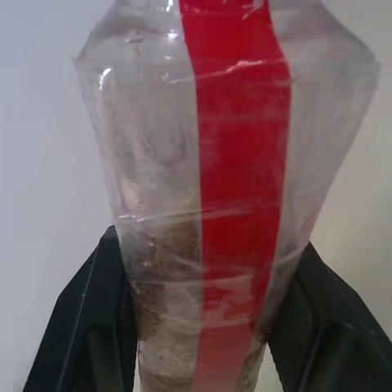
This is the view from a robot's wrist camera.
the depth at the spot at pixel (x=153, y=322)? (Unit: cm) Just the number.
6.7
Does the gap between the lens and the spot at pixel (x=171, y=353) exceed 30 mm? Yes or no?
yes
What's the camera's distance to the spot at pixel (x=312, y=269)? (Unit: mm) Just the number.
68
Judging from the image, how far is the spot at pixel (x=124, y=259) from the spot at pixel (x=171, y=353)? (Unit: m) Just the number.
0.024
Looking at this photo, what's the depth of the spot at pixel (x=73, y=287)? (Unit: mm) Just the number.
62
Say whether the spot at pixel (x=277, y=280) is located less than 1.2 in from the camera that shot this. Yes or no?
no
